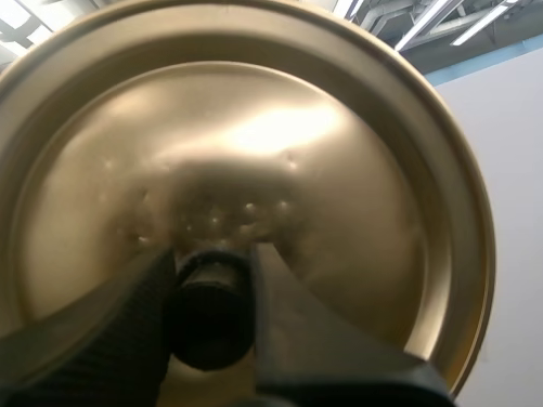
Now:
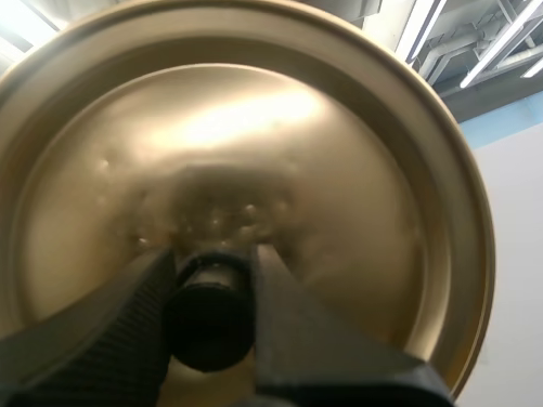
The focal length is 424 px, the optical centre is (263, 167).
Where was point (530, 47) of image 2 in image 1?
[461, 15]
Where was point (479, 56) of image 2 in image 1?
[414, 20]
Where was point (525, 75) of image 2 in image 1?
[454, 43]
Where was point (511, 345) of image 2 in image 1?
hidden
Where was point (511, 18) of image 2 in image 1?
out of view
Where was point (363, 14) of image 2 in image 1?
out of view
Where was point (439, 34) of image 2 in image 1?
out of view
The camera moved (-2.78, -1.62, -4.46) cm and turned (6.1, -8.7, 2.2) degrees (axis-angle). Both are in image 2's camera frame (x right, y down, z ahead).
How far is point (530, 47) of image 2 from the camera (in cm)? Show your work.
Same point in image 1: (461, 15)
Lens distortion: small
With the camera's turn undone = (461, 15) rotated by (-6.1, 8.7, -2.2) degrees = (532, 45)
Parallax in x = 532 - 530 = 2 px, too small to triangulate
Depth ~ 514.8 cm
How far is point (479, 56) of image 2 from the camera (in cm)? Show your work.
Same point in image 1: (414, 20)
Lens distortion: small
With the camera's turn undone = (414, 20) rotated by (-6.1, 8.7, -2.2) degrees = (480, 54)
Parallax in y = 54 - 56 = -2 px, too small to triangulate
Depth ~ 511.3 cm
